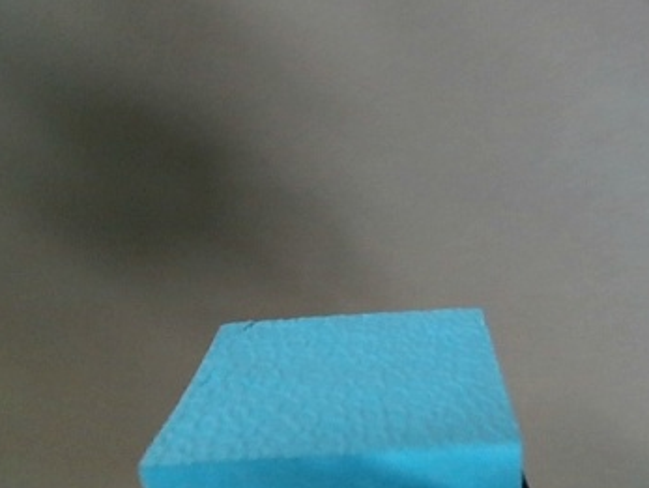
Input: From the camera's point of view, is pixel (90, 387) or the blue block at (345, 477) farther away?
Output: pixel (90, 387)
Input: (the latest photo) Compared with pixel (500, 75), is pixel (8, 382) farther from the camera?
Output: Yes
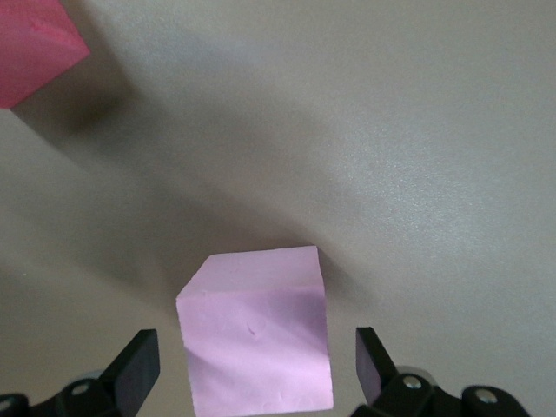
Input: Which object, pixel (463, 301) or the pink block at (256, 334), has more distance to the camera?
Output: pixel (463, 301)
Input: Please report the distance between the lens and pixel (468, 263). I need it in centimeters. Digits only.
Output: 19.6
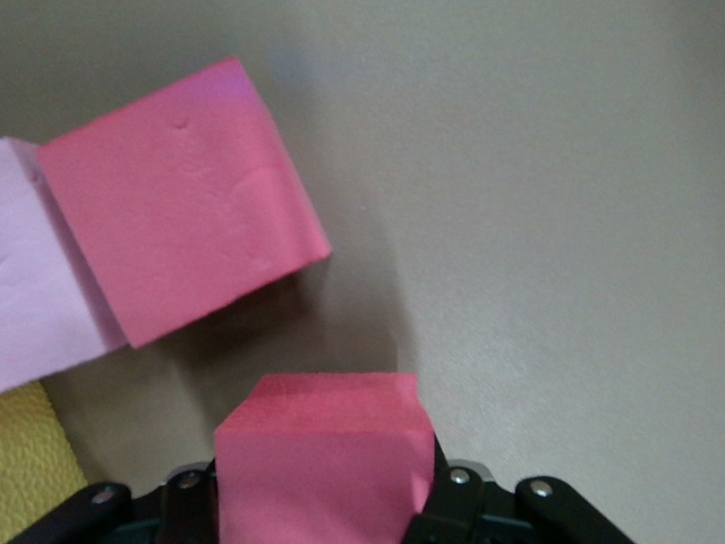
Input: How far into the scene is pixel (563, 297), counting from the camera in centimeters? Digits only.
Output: 18.6
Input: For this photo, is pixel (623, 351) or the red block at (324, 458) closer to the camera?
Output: red block at (324, 458)
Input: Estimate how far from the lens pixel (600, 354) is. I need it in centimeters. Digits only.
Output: 18.8
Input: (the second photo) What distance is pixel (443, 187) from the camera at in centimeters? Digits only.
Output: 18.9
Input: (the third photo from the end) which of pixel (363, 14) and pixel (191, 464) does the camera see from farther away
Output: pixel (363, 14)
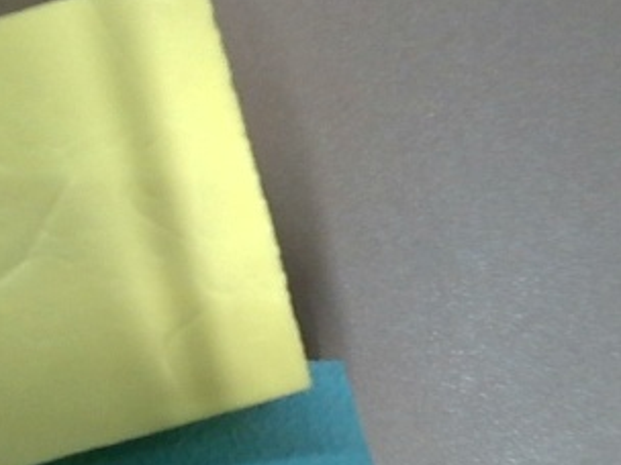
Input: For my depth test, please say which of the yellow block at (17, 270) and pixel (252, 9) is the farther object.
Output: pixel (252, 9)
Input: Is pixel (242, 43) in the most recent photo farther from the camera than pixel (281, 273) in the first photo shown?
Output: No
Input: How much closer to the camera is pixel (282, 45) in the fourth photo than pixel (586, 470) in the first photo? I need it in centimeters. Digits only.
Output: 19.1
